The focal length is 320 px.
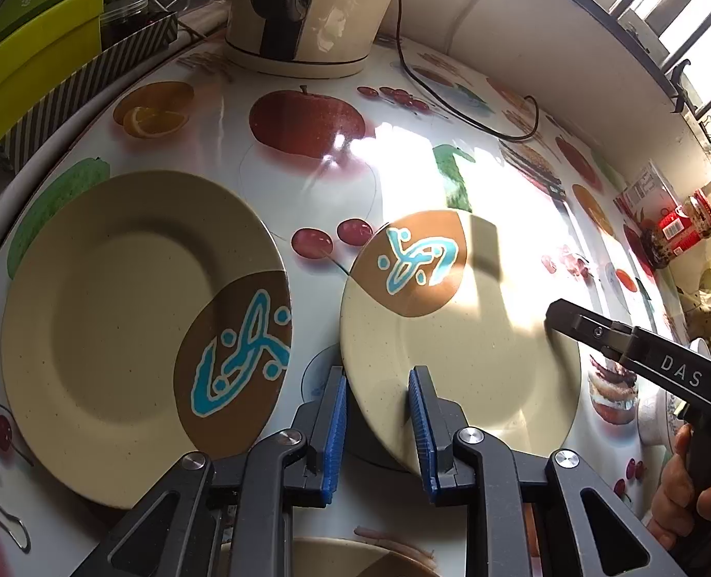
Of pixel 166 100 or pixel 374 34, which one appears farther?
pixel 374 34

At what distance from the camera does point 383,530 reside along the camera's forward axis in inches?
4.23

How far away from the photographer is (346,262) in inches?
6.25

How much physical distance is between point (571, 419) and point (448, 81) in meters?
0.366

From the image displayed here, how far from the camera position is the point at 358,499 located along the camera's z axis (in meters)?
0.112

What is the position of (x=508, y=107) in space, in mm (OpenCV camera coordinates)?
(198, -243, 334)

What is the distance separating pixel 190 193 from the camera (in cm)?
13.0

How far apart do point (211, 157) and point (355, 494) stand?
19.1cm

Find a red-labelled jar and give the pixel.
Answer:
(682, 228)

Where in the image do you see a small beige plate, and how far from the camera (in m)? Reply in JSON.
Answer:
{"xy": [471, 352], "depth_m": 0.146}

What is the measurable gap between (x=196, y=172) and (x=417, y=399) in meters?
0.162

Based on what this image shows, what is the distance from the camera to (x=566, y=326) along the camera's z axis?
15.2 cm

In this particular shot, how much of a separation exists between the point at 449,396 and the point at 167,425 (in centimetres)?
11.9

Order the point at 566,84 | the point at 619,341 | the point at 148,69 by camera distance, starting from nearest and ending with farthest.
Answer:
the point at 619,341 → the point at 148,69 → the point at 566,84

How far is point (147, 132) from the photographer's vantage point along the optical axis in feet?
0.517

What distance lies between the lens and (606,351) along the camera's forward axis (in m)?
0.126

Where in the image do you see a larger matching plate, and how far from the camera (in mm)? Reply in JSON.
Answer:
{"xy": [119, 331], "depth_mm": 106}

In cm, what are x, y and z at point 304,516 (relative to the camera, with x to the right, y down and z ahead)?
(-2.2, 9.3, 10.3)

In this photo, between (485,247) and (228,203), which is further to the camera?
(485,247)

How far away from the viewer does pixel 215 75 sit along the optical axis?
199 mm

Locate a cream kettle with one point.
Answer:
[305, 6]
